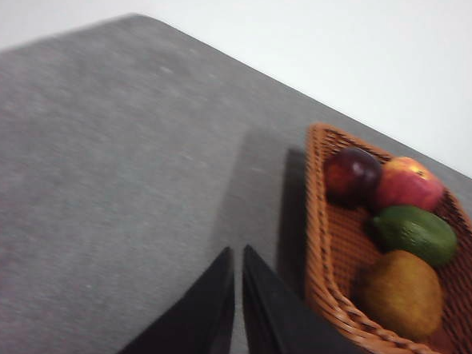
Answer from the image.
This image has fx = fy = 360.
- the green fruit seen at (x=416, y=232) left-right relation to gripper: right
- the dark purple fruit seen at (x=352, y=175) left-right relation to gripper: right
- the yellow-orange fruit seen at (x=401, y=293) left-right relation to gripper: right
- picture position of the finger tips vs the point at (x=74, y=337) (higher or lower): higher
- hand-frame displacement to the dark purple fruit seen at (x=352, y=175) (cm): right by 11.5, down by 6.4, forward by 24.1
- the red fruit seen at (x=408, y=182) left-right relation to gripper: right
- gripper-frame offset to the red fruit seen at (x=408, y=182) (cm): right by 17.6, down by 7.5, forward by 24.8
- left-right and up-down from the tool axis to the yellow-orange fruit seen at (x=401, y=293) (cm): right by 11.4, down by 10.2
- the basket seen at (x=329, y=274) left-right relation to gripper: right
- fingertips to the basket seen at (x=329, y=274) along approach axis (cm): 8.3
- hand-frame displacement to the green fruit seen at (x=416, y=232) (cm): right by 16.4, down by 10.3, forward by 19.3
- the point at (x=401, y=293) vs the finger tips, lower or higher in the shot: lower
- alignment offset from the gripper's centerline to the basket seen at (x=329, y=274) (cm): right by 5.5, down by 6.9
